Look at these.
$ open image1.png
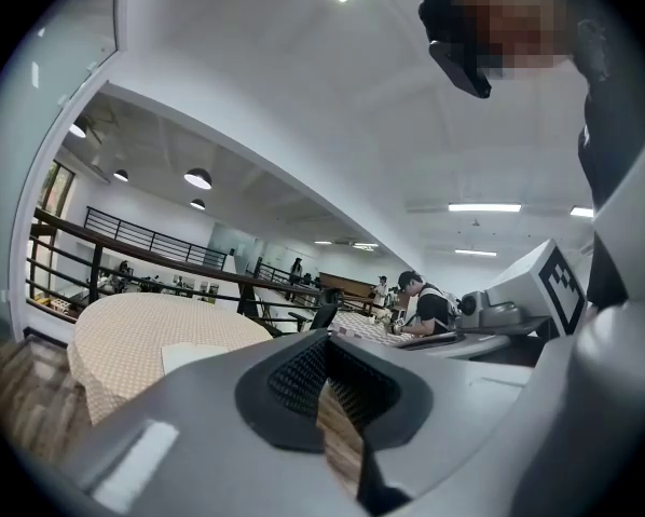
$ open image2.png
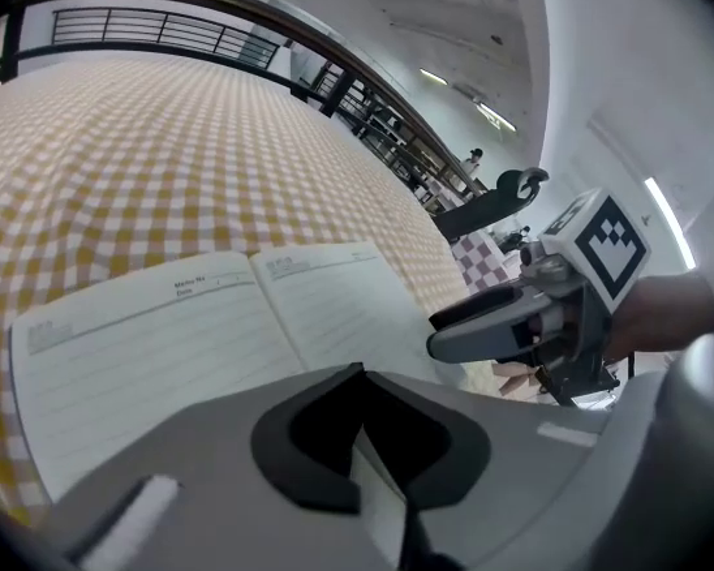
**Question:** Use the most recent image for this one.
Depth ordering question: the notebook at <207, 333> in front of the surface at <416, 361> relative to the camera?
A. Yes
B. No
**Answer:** A.

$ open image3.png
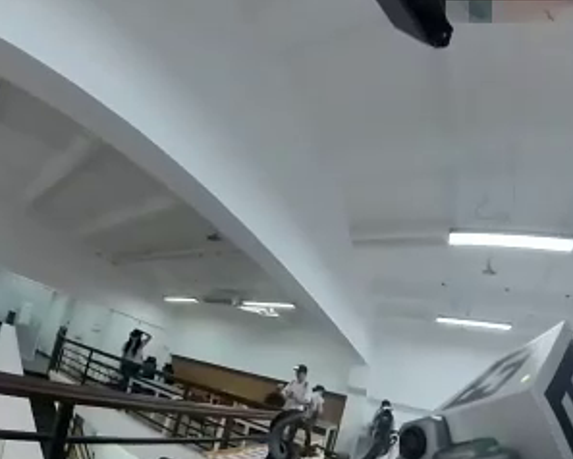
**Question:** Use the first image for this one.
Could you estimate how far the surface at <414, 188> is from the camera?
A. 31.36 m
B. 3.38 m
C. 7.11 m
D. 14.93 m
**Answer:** B.

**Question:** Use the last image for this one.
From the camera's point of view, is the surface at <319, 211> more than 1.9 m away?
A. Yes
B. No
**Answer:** A.

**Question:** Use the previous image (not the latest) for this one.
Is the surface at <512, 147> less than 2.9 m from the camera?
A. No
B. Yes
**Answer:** A.

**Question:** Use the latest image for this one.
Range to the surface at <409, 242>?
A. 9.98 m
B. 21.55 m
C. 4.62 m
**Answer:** C.

